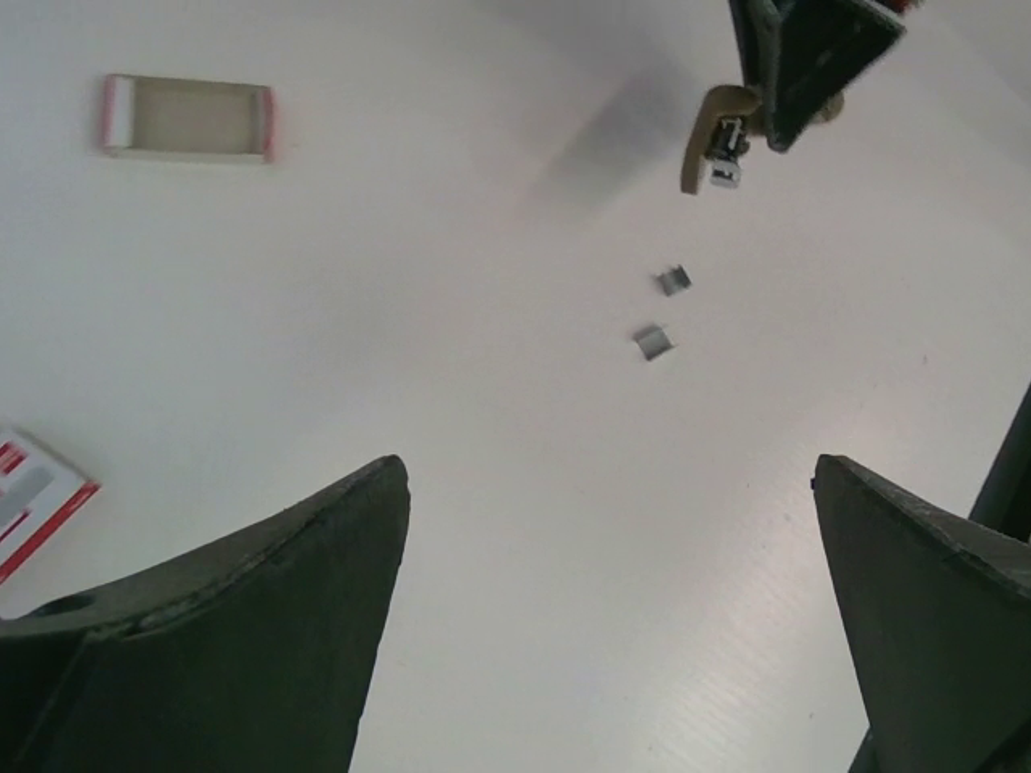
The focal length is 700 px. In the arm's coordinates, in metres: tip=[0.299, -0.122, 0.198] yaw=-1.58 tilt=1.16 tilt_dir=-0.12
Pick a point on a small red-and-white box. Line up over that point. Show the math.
Small red-and-white box: at (15, 491)
Going straight down, the gripper lands at: (516, 530)
Error right in the image ≈ -0.196 m
Error up in the image ≈ 0.011 m
Image right, in the arm's axes = (cos(yaw), sin(yaw)) = (cos(-1.58), sin(-1.58)) = (-0.009, -1.000)
Image up, in the arm's axes = (-sin(yaw), cos(yaw)) = (1.000, -0.009)
Move = error right * image right + error up * image up = -0.196 * (-0.009, -1.000) + 0.011 * (1.000, -0.009) = (0.013, 0.196) m
New position = tip + move = (0.299, -0.122) + (0.013, 0.196) = (0.312, 0.074) m
Length of the move = sqrt(0.013^2 + 0.196^2) = 0.196 m
Lined up to begin with (within 0.02 m)? 0.196 >= 0.02, so no
